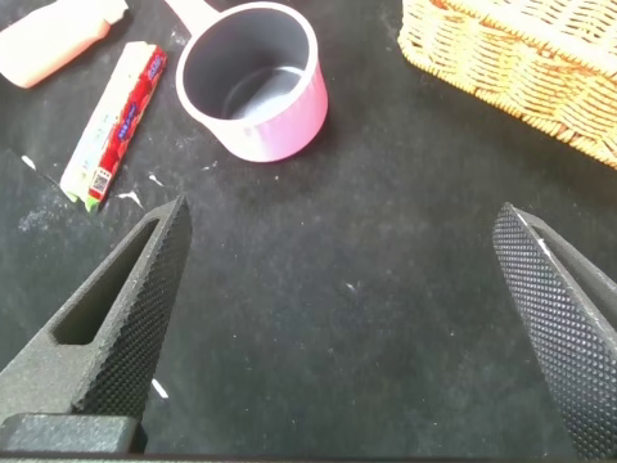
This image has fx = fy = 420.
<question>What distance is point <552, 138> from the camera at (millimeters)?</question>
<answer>243</answer>
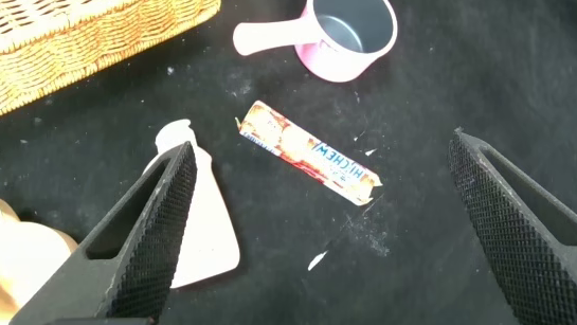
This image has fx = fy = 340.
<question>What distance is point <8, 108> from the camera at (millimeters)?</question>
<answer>239</answer>
